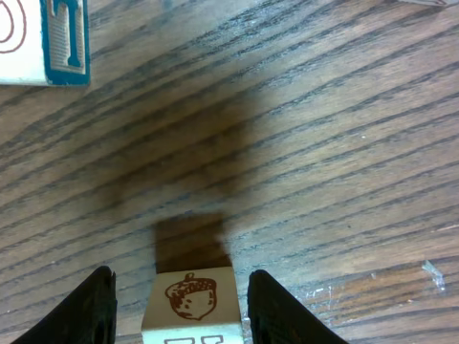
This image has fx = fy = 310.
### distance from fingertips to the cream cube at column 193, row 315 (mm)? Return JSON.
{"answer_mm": 9}

